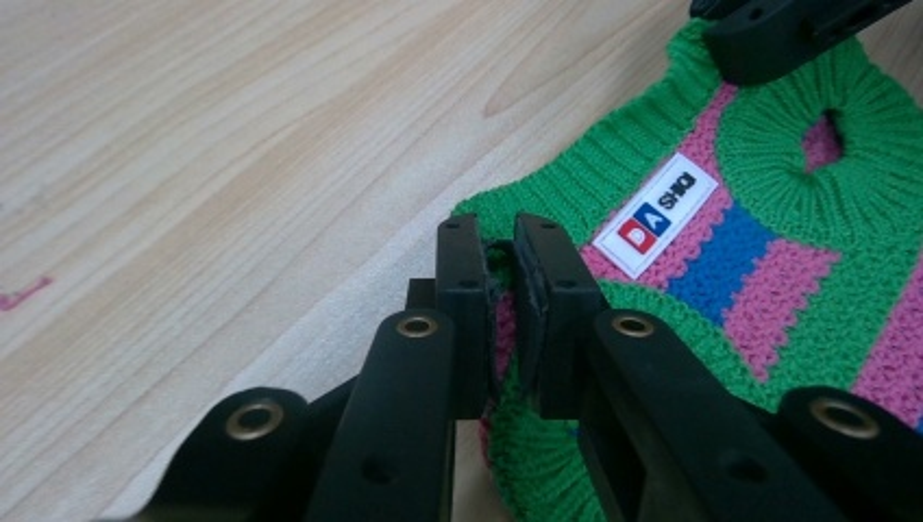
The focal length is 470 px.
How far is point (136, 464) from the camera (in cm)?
10.5
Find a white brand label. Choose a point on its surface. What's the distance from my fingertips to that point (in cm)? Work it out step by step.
Where the fingertips would meet: at (503, 269), depth ≈ 11.2 cm
White brand label: at (651, 218), depth ≈ 12.3 cm
Ahead = object depth − fingertip depth = 12.3 − 11.2 = 1.1 cm
Right of the fingertips ≈ 4.0 cm
Down from the fingertips ≈ -1.3 cm
Total distance = √(ahead² + right² + down²) = √(1.1² + 4.0² + (-1.3)²) = 4.3 cm
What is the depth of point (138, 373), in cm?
11.4
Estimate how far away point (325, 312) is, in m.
0.121
